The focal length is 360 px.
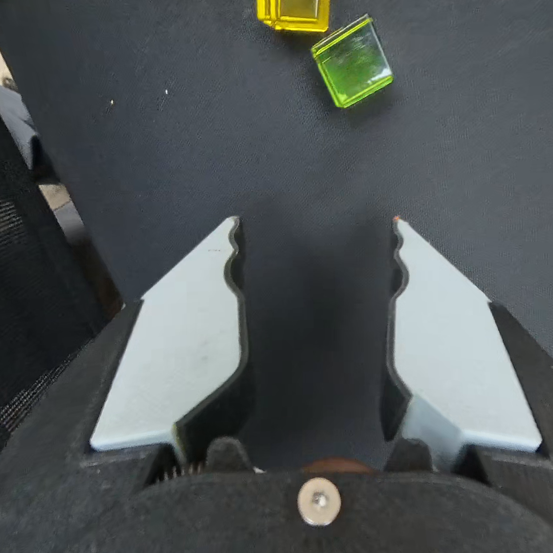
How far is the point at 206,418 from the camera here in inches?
2.72

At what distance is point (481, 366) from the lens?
0.071 m

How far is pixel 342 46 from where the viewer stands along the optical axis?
0.435 ft

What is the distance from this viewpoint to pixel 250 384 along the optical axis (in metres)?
0.082

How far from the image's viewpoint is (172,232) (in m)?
0.212

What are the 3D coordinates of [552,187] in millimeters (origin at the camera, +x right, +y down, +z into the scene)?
(125, -41, 144)

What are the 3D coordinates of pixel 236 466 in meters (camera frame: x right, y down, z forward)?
(-0.005, 0.030, 0.060)

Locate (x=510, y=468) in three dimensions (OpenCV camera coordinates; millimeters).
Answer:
(38, 31, 55)

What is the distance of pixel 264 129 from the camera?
17.1 cm

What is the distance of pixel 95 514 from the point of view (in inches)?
2.26

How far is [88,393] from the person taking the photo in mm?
75

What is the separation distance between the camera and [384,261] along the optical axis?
179mm
